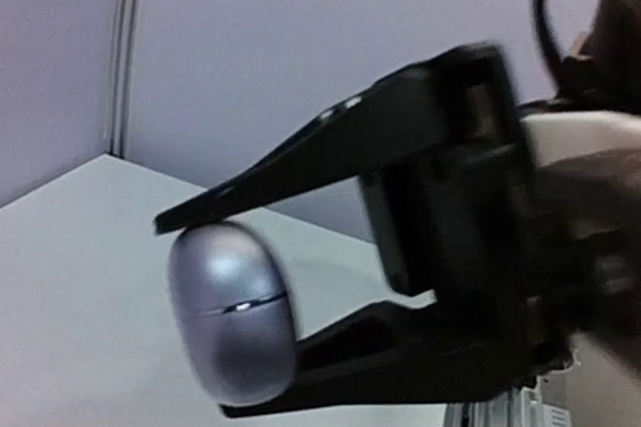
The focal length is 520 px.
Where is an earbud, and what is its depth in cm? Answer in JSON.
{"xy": [229, 297], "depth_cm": 11.6}
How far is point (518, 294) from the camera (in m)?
0.140
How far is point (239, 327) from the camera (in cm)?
11.5
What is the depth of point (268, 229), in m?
0.834
